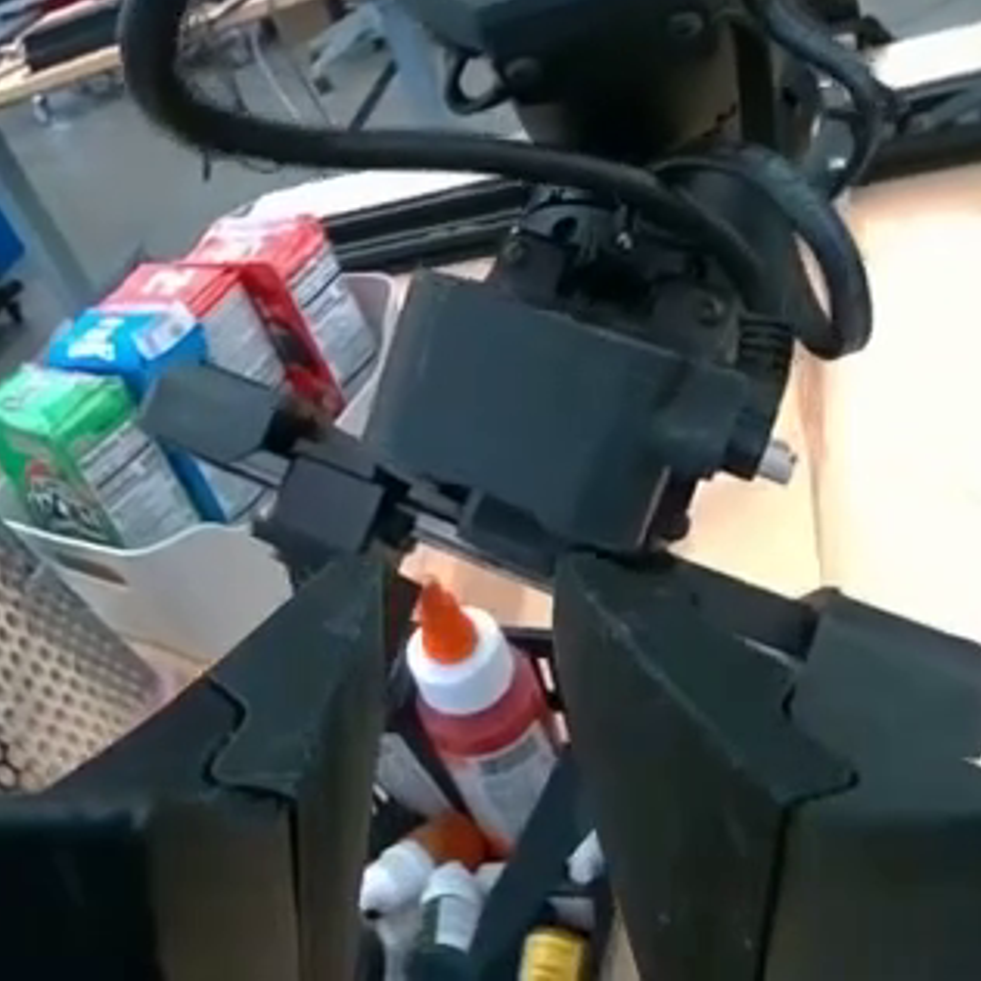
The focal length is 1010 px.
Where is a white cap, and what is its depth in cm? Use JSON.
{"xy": [467, 687], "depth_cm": 27.1}
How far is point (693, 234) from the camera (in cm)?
19.0
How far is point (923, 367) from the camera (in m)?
0.436
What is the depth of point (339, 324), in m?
0.489
